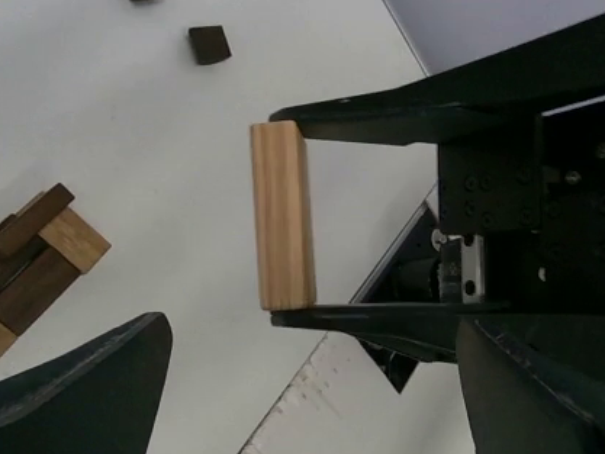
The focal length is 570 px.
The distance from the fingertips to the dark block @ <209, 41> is 43.6 centimeters.
